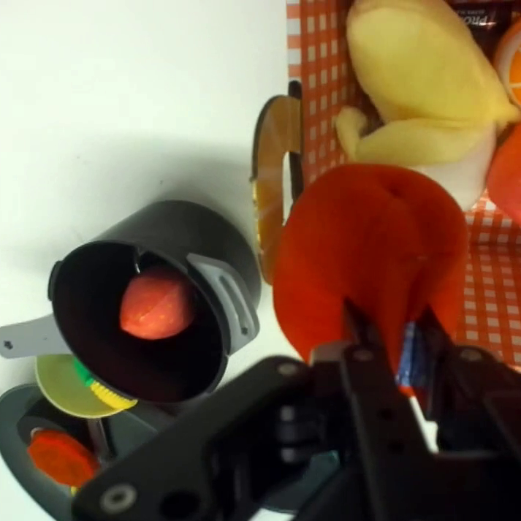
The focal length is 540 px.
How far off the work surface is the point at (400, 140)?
Approximately 3.4 in.
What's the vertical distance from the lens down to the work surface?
Approximately 12.3 in.
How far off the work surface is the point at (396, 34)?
Approximately 3.1 in.
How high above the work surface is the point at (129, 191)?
Approximately 0.0 in.
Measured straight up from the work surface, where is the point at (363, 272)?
Approximately 7.1 in.
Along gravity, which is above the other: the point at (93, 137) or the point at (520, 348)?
The point at (520, 348).
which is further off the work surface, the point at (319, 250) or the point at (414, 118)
The point at (319, 250).
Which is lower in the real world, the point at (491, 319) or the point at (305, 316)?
The point at (491, 319).
